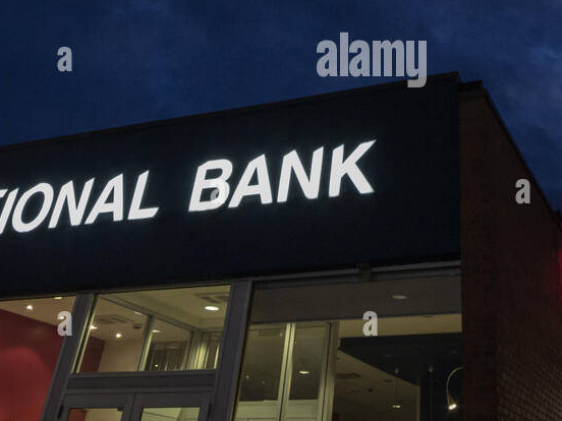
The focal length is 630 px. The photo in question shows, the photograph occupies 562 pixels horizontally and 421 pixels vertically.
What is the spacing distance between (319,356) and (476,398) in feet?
16.9

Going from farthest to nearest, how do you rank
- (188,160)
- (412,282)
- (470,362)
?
(188,160)
(412,282)
(470,362)

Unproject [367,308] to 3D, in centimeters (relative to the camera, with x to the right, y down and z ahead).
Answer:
(133, 143, 963)

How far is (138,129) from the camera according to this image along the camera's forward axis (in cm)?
1039

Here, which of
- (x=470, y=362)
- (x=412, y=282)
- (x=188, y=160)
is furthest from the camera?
(x=188, y=160)

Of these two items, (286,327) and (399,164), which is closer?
(399,164)

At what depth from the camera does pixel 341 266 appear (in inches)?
316

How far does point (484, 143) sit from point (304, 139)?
8.36 feet

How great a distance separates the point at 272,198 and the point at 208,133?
1711 mm

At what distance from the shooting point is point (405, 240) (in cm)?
764

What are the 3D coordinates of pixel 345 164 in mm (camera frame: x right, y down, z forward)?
(882, -630, 8322)

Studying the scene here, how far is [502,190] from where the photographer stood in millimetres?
7849

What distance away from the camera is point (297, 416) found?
11.5 metres

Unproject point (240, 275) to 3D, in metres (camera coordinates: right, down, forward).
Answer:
(-0.48, 0.81, 8.69)

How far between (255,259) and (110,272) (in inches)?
95.8

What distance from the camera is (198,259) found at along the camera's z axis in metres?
9.07

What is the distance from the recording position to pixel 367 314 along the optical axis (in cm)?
979

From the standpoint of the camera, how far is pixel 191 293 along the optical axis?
9.48 m

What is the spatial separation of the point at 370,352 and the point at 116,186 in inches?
224

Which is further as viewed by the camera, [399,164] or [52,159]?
[52,159]

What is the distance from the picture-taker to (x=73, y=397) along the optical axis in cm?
952

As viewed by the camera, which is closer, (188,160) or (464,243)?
(464,243)

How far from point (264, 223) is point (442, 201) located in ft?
8.12
